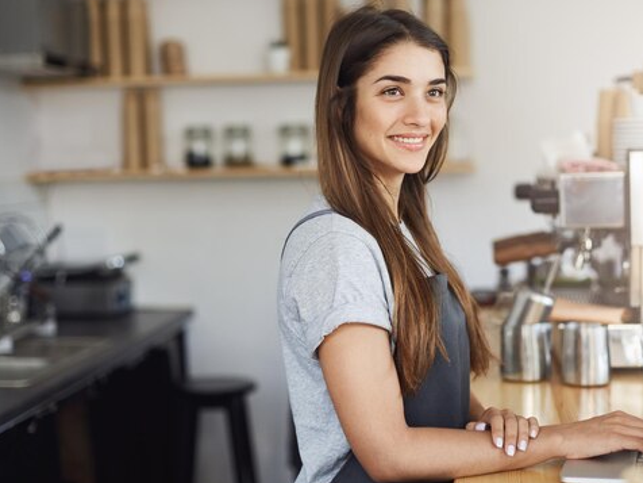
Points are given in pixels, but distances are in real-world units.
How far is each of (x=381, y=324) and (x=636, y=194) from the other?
2.80 ft

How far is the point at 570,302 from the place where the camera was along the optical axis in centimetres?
261

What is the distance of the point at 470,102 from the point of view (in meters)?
4.26

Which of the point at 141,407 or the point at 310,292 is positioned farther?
the point at 141,407

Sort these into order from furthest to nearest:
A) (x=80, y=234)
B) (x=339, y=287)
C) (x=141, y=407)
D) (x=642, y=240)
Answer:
(x=80, y=234), (x=141, y=407), (x=642, y=240), (x=339, y=287)

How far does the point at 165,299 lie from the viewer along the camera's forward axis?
14.8 feet

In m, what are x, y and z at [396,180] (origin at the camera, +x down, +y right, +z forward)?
(-0.10, 0.13, 1.83)

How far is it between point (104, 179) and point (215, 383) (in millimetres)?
991

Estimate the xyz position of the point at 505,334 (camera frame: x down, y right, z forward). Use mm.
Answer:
(196, 388, 2256)

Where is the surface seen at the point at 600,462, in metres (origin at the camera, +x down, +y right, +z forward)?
(0.33, 0.41, 1.58)

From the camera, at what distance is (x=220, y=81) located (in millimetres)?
4273

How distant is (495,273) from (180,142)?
139 centimetres

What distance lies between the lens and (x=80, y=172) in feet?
14.5

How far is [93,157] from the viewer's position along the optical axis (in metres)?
4.49

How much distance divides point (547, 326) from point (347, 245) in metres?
0.83

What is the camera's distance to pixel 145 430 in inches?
154

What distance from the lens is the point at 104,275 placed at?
414 centimetres

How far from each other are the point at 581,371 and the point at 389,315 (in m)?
0.72

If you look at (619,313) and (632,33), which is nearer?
(619,313)

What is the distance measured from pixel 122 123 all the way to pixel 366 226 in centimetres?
293

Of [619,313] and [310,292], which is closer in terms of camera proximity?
[310,292]

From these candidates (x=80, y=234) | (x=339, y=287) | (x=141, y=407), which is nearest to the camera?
(x=339, y=287)

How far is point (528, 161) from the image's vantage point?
14.0ft
